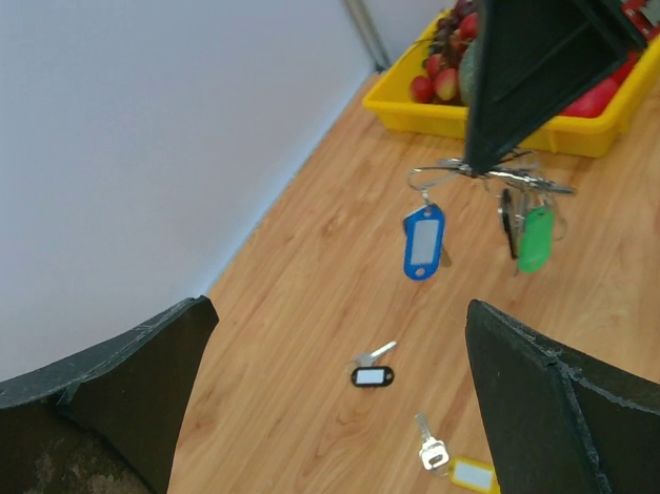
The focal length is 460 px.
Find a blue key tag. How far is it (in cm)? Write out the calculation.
Pixel: (423, 223)
Opposite edges: (424, 206), (424, 279)
Apparent span = 279 - 206 = 73 px
Physical span: about 4.2 cm
Distance from the camera = focal length * physical span / apparent span = 460 * 4.2 / 73 = 26.5 cm
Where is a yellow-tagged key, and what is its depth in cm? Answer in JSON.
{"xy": [473, 475], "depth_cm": 37.0}
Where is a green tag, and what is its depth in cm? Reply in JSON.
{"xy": [535, 247], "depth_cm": 26.6}
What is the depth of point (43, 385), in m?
0.079
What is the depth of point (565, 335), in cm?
40.9
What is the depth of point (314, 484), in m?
0.438
